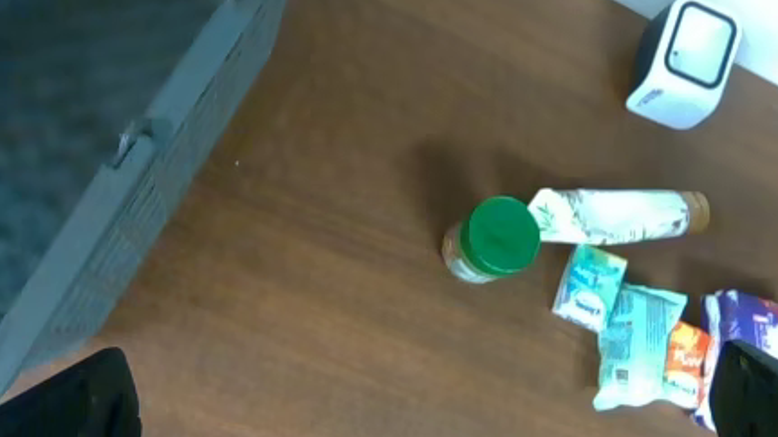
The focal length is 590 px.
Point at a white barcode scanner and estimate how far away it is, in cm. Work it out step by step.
Pixel: (688, 44)
Edges: (663, 122), (703, 1)
Span in the image = sqrt((703 - 663)^2 + (122 - 1)^2) = 127 px
Real span: about 14.0 cm
Distance from the camera = focal length * real span / span in the image = 590 * 14.0 / 127 = 65.0 cm
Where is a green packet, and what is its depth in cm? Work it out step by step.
Pixel: (596, 268)
Edges: (577, 323), (601, 251)
Span in the image = sqrt((601 - 577)^2 + (323 - 251)^2) = 76 px
Real span: about 7.5 cm
Distance from the camera = focal length * real span / span in the image = 590 * 7.5 / 76 = 58.2 cm
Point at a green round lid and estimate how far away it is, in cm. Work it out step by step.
Pixel: (500, 230)
Edges: (500, 197), (500, 275)
Span in the image = 275 - 197 = 78 px
Real span: about 6.7 cm
Distance from the camera = focal length * real span / span in the image = 590 * 6.7 / 78 = 50.7 cm
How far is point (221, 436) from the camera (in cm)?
47.5
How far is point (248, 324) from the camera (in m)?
0.507
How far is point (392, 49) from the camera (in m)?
0.630
